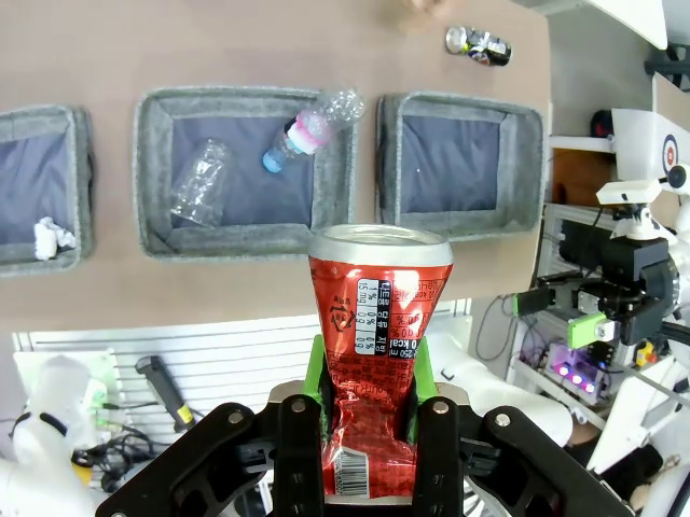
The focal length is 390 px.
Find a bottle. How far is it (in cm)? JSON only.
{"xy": [339, 110], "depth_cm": 44.1}
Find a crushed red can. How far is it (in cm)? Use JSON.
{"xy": [380, 277], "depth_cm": 10.6}
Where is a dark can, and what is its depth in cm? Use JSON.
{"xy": [487, 49], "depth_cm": 56.0}
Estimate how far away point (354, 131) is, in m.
0.49
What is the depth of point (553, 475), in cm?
7.7
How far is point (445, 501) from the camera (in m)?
0.07
